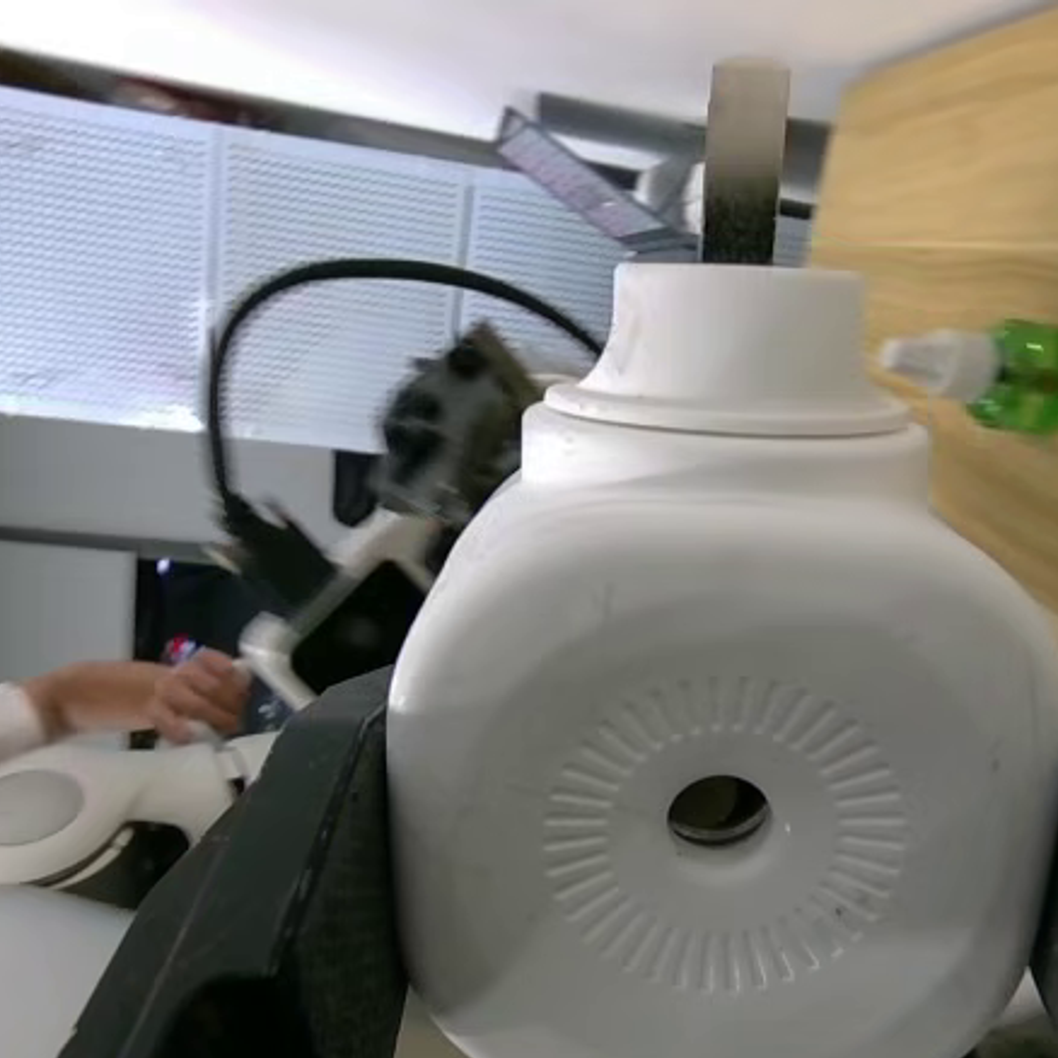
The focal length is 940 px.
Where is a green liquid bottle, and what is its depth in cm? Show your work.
Pixel: (1018, 375)
Opposite edges: (978, 418), (989, 332)
Size in pixels = √((989 - 978)² + (418 - 332)²) = 87 px
True size ≈ 3.5 cm
Distance from the camera = focal length × true size / size in pixels = 940 × 3.5 / 87 = 37.8 cm
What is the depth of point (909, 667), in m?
0.072
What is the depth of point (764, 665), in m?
0.073
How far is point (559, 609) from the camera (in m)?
0.071
